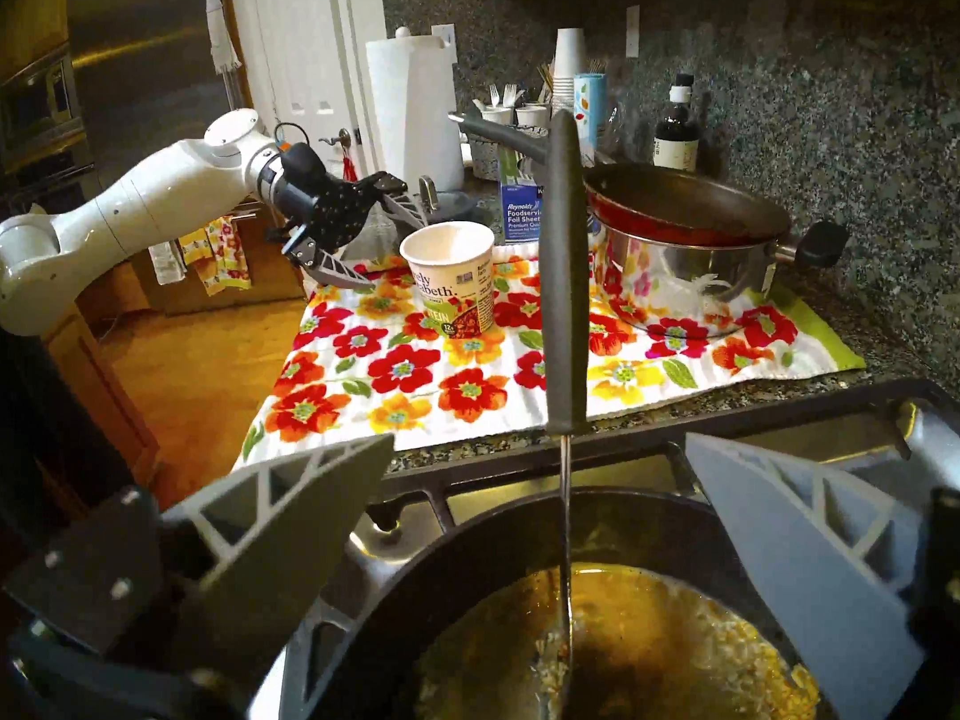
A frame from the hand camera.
Let me know the length of the paper cup at pixel (454, 268). Give it in centimeters. Just the number.

11.8

How wide does the hand have to open to take the paper cup at pixel (454, 268) in centimeters? Just the number.

7.2

How far back from the lens is the floral towel at pixel (371, 369) in centimeters? Just the number.

39.7

